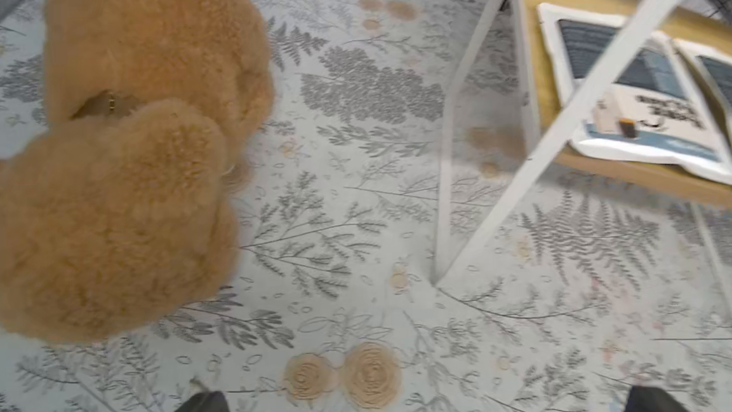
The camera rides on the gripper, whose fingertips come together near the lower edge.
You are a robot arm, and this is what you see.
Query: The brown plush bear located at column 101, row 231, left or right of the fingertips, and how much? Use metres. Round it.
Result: 0.15 meters left
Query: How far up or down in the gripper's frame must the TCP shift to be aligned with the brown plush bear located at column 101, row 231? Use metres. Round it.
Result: 0.03 meters down
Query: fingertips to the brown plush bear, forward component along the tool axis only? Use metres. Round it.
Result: 0.10 meters
